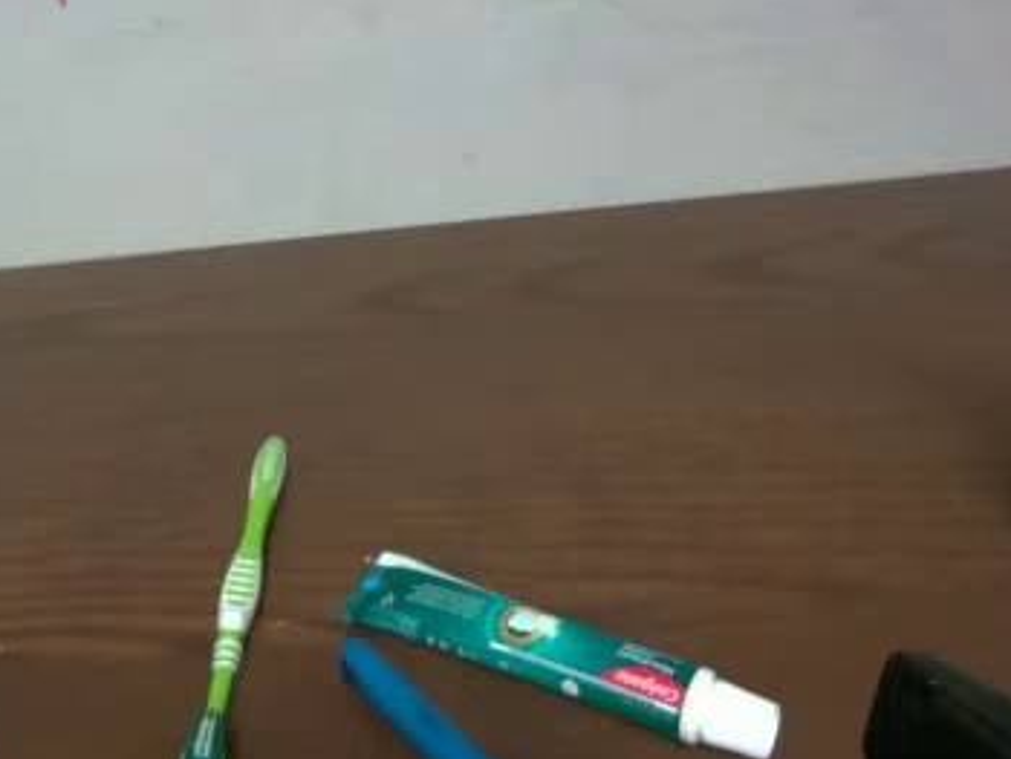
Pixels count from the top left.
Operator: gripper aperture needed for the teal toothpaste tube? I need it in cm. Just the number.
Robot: 2.2
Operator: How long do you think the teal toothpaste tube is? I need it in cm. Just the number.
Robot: 14.0
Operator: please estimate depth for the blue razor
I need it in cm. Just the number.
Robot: 28.1
